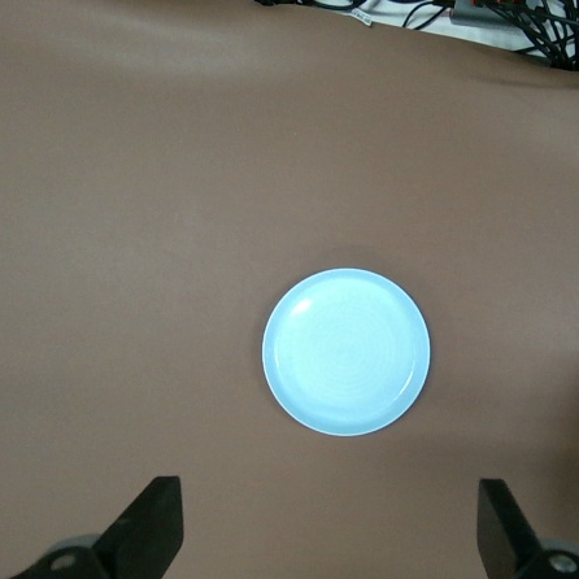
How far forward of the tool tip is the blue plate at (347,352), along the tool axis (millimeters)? 408 mm
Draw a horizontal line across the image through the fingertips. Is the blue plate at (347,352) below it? no
